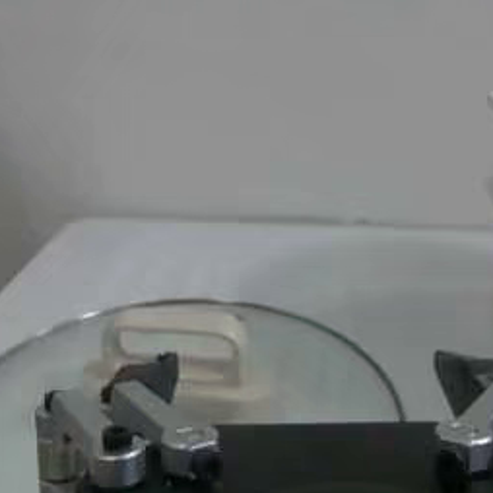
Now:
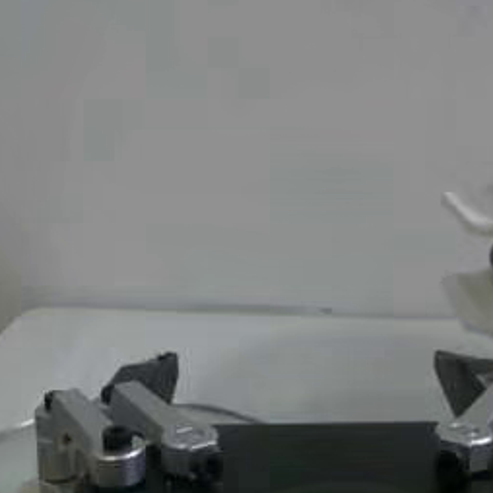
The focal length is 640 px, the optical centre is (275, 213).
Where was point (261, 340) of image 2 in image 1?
[299, 248]
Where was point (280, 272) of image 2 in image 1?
[318, 184]
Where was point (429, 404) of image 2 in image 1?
[465, 307]
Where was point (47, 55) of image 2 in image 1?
out of view
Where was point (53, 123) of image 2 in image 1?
[94, 34]
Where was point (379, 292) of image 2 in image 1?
[415, 204]
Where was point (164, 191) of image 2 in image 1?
[203, 103]
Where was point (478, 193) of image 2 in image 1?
out of view
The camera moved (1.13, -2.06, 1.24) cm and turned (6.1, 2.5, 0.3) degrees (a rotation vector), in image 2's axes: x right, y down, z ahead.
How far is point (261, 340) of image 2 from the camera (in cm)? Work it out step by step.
Match in image 1: (299, 248)
Lens distortion: small
Corrected for the turn = (299, 248) rotated by (-6.1, -2.5, -0.3) degrees = (272, 317)
Disparity in y = 317 − 340 = -23 px
Pixels from centre = 317 − 213 = 104 px
Depth = (focal length × move down − pixels from centre × move ahead) ÷ disparity = (640 × (-2.06) − 104 × 1.24) ÷ (-23) = (-1318.4 − 128.96) ÷ (-23) = -1447.36 ÷ (-23) = 62.9 cm
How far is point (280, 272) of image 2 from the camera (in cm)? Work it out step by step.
Match in image 1: (318, 184)
Lens distortion: small
Corrected for the turn = (318, 184) rotated by (-6.1, -2.5, -0.3) degrees = (290, 252)
Disparity in y = 252 − 272 = -20 px
Pixels from centre = 252 − 213 = 39 px
Depth = (focal length × move down − pixels from centre × move ahead) ÷ disparity = (640 × (-2.06) − 39 × 1.24) ÷ (-20) = (-1318.4 − 48.36) ÷ (-20) = -1366.76 ÷ (-20) = 68.3 cm
